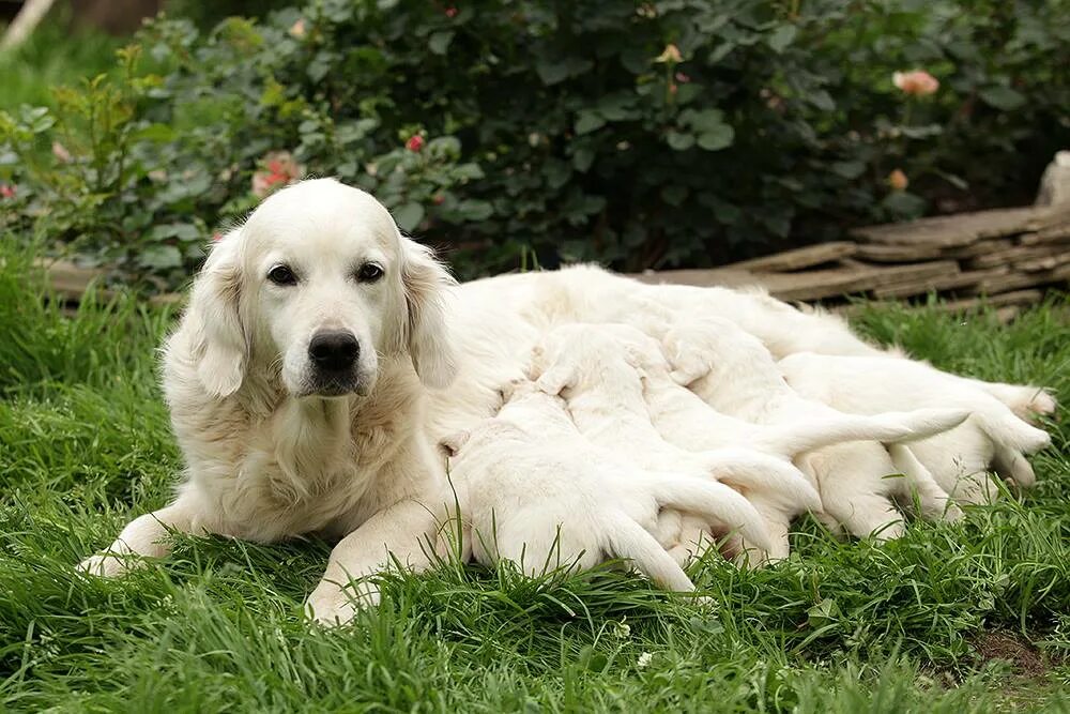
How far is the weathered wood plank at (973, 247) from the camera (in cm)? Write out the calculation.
Opposite edges: (942, 257), (1012, 240)
Real size ≈ 31.9 cm
Apparent size = √((1012 − 942)² + (257 − 240)²) = 72 px
Focal length ≈ 1210 px
Depth = focal length × real size ÷ apparent size = 1210 × 31.9 ÷ 72 = 536.1 cm
